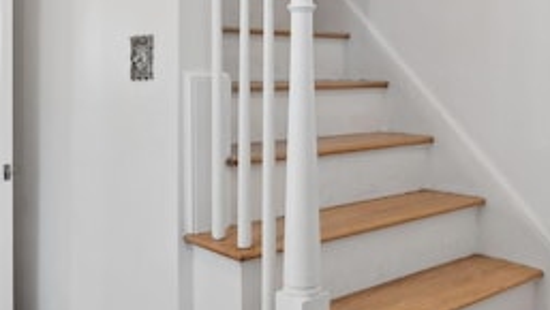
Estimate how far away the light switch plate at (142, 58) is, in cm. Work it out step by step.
Opposite edges: (142, 34), (142, 81)
True size ≈ 13.4 cm
Size in the image = 81 - 34 = 47 px
Focal length ≈ 630 px
Depth = focal length · true size / size in the image = 630 · 13.4 / 47 = 179.6 cm
